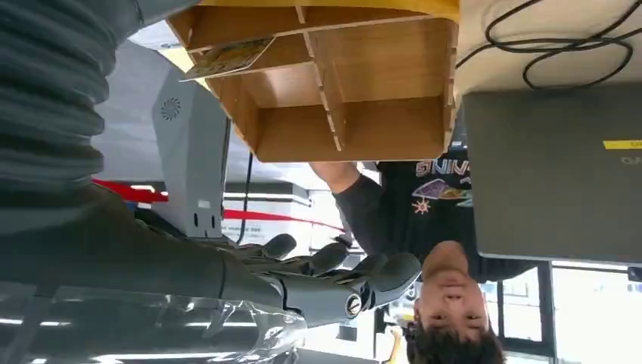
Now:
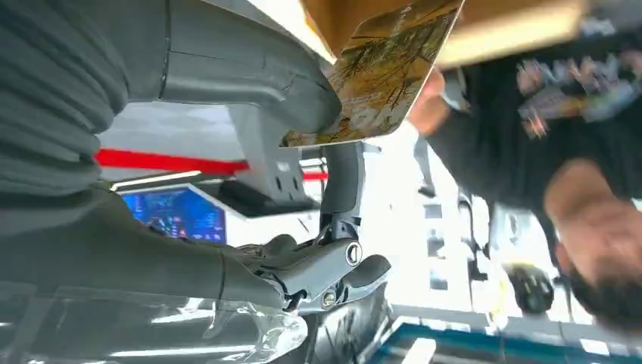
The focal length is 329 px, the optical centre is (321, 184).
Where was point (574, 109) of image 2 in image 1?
[451, 194]
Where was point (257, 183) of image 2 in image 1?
[173, 217]
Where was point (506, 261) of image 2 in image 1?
[402, 314]
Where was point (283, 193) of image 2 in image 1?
[199, 230]
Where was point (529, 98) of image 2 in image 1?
[422, 181]
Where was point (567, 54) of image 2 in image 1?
[453, 157]
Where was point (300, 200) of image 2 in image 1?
[215, 239]
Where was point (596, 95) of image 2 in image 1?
[467, 189]
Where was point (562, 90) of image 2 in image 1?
[445, 180]
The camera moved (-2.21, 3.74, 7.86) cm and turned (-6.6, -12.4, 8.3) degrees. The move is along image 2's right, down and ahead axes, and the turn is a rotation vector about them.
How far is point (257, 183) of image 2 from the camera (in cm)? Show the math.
Match in image 1: (173, 217)
Lens distortion: small
Without the rotation = (173, 217) rotated by (6.6, 12.4, -8.3) degrees = (256, 193)
Disparity in y = 193 - 183 = 10 px
Pixels from centre = 193 - 184 = 9 px
Depth = (focal length * move down - pixels from centre * move ahead) / disparity = (329 * 3.74 - 9 * 7.86) / 10 = (1230.46 - 70.74) / 10 = 1159.72 / 10 = 116.0 cm
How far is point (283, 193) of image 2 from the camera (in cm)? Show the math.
Match in image 1: (199, 230)
Lens distortion: small
Without the rotation = (199, 230) rotated by (6.6, 12.4, -8.3) degrees = (280, 201)
Disparity in y = 201 - 193 = 8 px, too small to triangulate
Estimated depth ~ 118.4 cm
